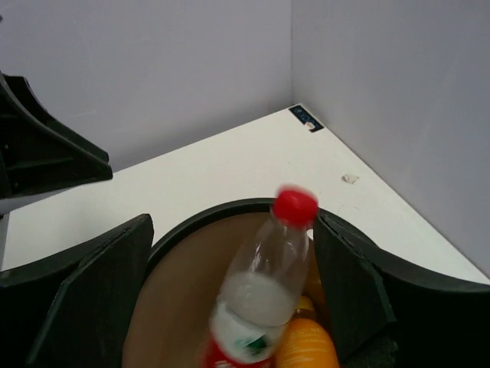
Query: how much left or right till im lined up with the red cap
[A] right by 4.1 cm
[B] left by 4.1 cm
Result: [A] right by 4.1 cm
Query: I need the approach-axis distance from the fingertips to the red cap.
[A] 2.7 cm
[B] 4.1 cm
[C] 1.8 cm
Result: [B] 4.1 cm
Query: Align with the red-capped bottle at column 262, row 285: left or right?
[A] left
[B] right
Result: [B] right
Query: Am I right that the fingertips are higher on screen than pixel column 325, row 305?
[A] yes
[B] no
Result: [A] yes
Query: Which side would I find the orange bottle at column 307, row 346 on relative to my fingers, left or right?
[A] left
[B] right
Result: [B] right
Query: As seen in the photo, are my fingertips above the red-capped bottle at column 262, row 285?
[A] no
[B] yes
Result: [B] yes
